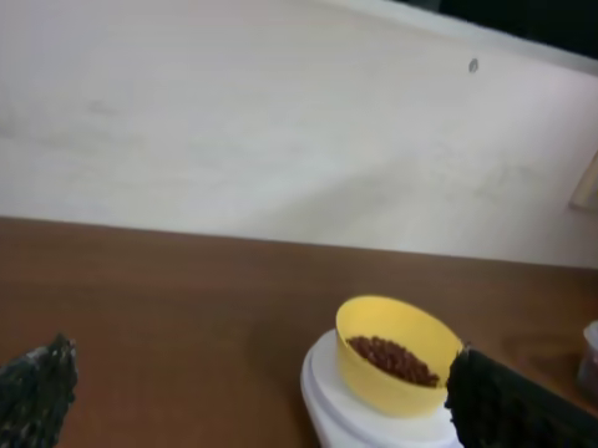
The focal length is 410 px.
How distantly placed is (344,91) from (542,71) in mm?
349

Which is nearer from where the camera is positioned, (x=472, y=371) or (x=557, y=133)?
(x=472, y=371)

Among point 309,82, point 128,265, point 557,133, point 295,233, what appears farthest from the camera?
point 557,133

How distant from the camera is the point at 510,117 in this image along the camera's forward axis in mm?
712

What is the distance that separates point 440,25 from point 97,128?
1.659 ft

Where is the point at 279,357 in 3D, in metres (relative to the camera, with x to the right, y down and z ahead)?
(-0.021, 0.141, 0.425)

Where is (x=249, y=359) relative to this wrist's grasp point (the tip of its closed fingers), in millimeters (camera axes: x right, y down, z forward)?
(-43, 105, 316)

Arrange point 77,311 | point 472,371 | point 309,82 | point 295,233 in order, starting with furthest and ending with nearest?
1. point 295,233
2. point 309,82
3. point 77,311
4. point 472,371

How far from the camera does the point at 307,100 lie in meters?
0.590

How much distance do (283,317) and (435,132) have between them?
40.6 centimetres

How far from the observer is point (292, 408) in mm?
369

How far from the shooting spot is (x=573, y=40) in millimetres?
729

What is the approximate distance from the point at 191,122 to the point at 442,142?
1.357ft

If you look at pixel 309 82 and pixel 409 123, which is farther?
pixel 409 123

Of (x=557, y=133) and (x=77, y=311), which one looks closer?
(x=77, y=311)

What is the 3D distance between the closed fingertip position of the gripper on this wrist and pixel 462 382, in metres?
0.047

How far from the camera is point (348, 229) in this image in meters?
0.714

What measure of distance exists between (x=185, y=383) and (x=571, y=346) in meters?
0.545

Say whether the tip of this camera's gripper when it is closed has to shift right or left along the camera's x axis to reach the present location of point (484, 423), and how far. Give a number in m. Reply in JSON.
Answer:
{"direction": "right", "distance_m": 0.047}

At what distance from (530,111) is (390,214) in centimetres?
29.4

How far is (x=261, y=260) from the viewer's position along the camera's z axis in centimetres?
60.8

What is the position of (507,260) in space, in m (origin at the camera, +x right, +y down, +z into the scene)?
(0.430, 0.076, 0.868)

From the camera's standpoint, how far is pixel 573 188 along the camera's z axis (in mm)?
833

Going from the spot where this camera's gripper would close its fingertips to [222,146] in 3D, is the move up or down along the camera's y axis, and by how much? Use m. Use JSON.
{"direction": "up", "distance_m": 0.147}

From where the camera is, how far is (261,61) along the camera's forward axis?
0.546 metres

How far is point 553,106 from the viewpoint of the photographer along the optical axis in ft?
2.393

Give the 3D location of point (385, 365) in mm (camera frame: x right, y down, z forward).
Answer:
(79, 130, 378)
